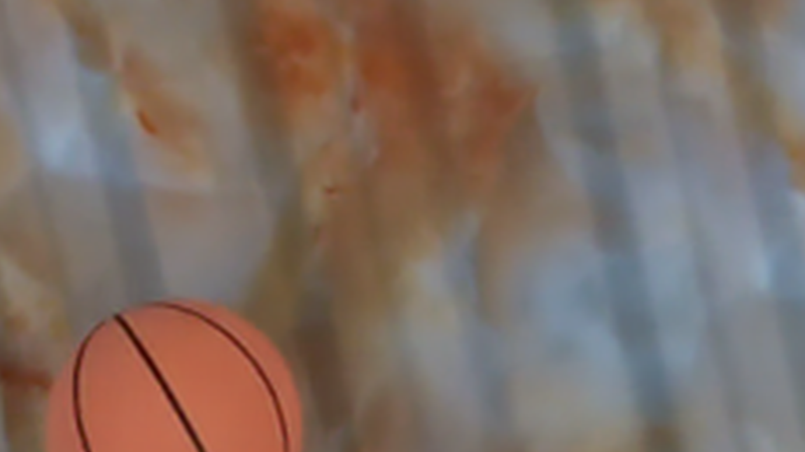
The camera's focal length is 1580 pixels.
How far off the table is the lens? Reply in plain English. The camera is 40.1 centimetres above the table.
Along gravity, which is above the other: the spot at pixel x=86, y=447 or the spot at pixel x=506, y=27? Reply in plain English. Of the spot at pixel x=86, y=447 and the spot at pixel x=506, y=27, the spot at pixel x=86, y=447 is higher.
